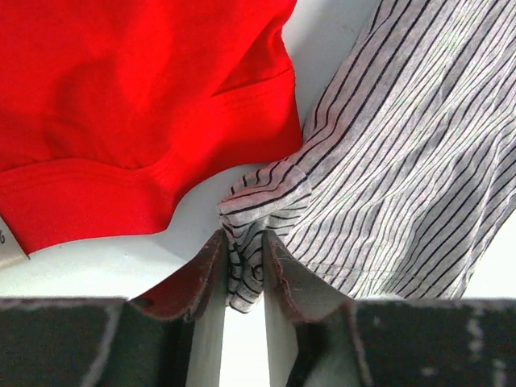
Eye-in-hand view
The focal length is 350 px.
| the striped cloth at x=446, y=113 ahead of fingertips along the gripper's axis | 0.068 m. |
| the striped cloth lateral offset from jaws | 0.106 m to the right. |
